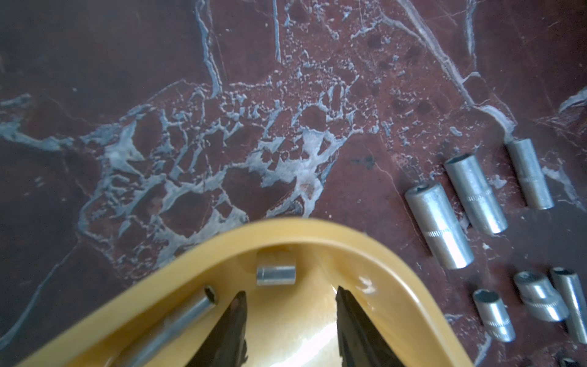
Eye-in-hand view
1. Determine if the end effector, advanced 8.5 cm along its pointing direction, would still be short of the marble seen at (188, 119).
no
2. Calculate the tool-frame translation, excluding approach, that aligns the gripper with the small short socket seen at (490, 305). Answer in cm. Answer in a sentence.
The in-plane displacement from the gripper axis to the small short socket seen at (490, 305) amounts to 12.1 cm right and 3.2 cm down.
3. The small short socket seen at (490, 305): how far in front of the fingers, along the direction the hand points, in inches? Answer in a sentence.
To be level with the small short socket seen at (490, 305), the gripper must still advance 0.7 in.
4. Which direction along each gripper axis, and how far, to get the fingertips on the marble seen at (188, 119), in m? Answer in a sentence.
The TCP reaches the marble seen at (188, 119) after a tool-frame translation of 0.058 m left, 0.066 m up and 0.055 m forward.
